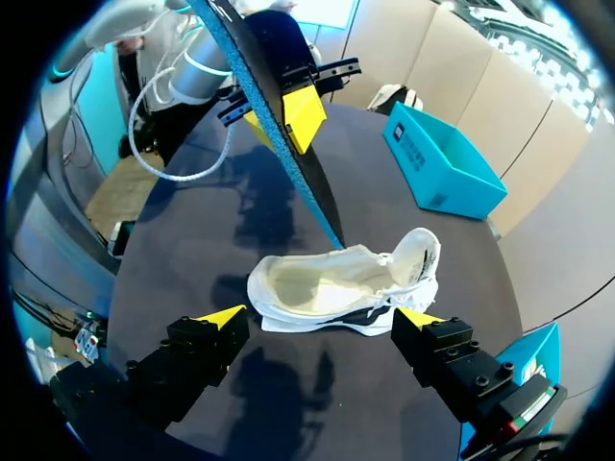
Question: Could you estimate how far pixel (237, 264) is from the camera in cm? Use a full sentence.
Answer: Relative to the camera, pixel (237, 264) sits at a depth of 29.9 centimetres.

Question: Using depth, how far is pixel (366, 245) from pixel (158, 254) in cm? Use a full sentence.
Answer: The Euclidean distance from pixel (366, 245) to pixel (158, 254) measures 38.4 centimetres.

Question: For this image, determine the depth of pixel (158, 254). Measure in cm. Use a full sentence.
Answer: The range from the camera to pixel (158, 254) is 27.2 centimetres.

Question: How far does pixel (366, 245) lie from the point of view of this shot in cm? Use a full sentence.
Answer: The range from the camera to pixel (366, 245) is 36.6 centimetres.

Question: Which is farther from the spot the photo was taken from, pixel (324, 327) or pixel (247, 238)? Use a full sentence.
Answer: In terms of distance to the camera, between pixel (324, 327) and pixel (247, 238) the larger belongs to pixel (247, 238).

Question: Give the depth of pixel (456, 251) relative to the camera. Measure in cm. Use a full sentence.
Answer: Pixel (456, 251) lies at roughly 40.9 centimetres from the camera.

